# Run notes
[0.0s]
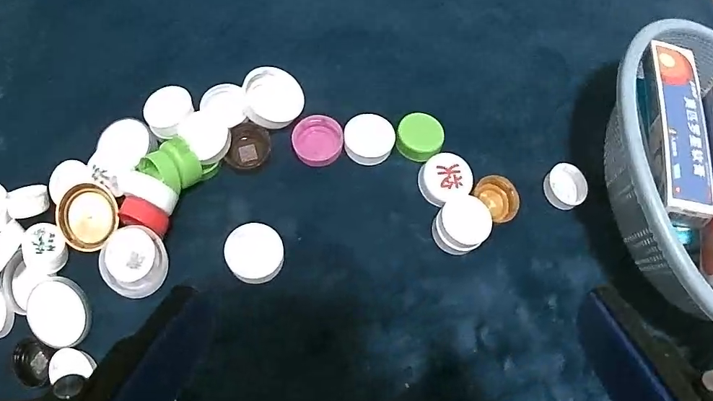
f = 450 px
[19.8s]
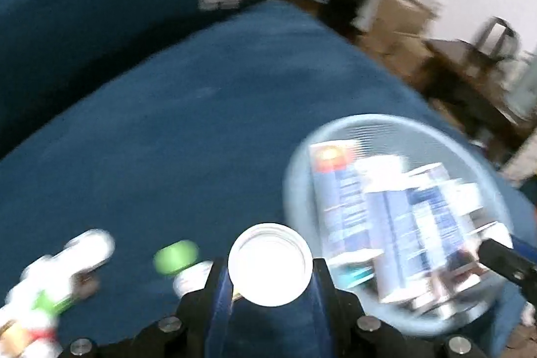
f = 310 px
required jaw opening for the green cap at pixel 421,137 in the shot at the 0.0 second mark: 1.2 in.
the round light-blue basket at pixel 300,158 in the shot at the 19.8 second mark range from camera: 11.5 in.
